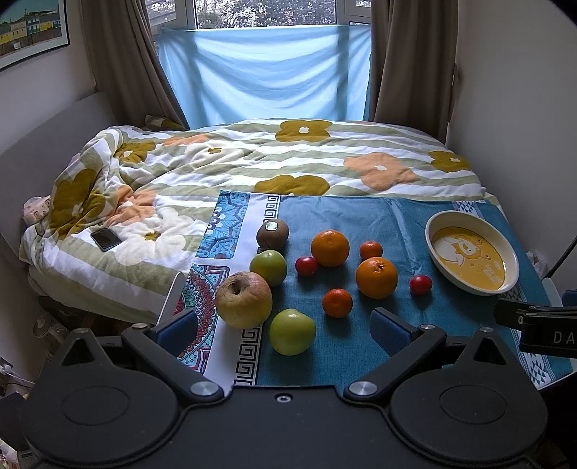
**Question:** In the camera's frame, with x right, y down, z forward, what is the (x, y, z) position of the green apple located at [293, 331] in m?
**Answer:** (0.011, 0.091, 0.297)

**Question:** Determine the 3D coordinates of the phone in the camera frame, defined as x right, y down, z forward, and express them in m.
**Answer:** (-0.628, -0.049, 0.785)

